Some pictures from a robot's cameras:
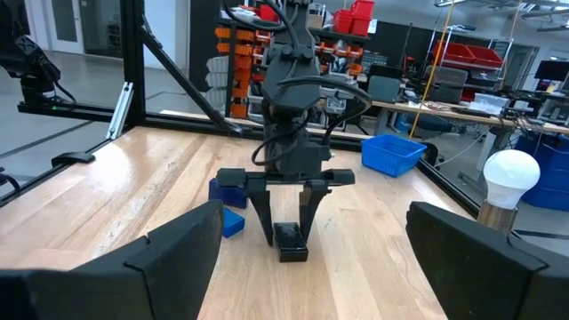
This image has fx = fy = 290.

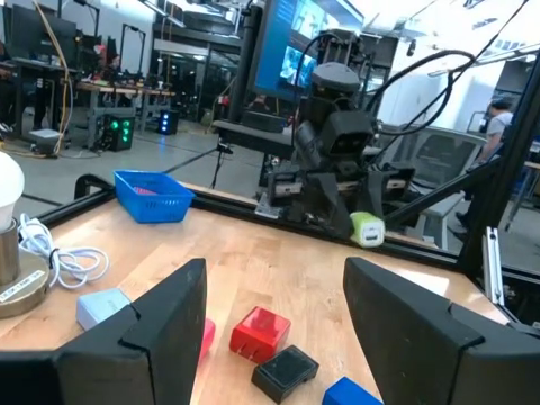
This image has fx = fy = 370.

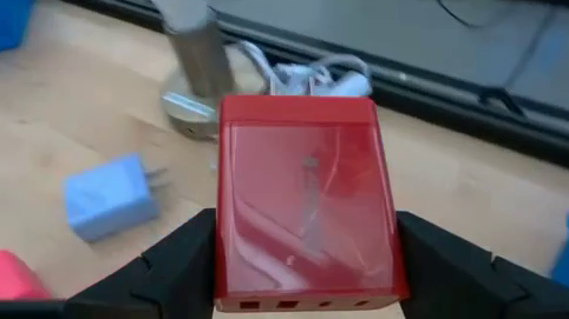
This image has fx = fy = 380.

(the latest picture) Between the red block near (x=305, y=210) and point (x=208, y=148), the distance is 23 centimeters.
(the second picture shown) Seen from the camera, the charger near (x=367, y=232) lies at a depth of 39 centimeters.
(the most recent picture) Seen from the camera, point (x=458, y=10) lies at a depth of 168 centimeters.
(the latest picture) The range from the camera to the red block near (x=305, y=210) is 9 centimeters.
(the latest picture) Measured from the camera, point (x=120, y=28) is 42 centimeters away.
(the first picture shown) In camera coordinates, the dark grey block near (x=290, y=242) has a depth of 36 centimeters.
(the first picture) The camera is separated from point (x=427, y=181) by 65 centimeters.
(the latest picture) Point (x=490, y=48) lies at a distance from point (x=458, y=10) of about 28 centimeters.
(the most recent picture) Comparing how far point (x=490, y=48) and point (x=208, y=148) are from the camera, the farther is point (x=490, y=48).
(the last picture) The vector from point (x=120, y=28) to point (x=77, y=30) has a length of 5 centimeters.
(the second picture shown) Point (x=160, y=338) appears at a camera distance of 6 centimeters.
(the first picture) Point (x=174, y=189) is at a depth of 47 centimeters.
